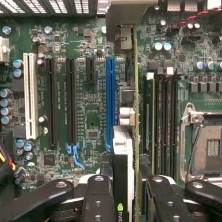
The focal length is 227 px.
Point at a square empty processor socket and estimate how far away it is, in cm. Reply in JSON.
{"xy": [211, 148], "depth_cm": 25.5}
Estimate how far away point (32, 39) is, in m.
0.223
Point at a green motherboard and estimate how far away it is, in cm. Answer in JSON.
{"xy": [91, 126], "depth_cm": 24.4}
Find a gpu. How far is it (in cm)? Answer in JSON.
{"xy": [123, 164], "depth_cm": 12.6}
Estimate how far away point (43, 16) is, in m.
0.233
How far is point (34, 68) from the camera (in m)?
0.228
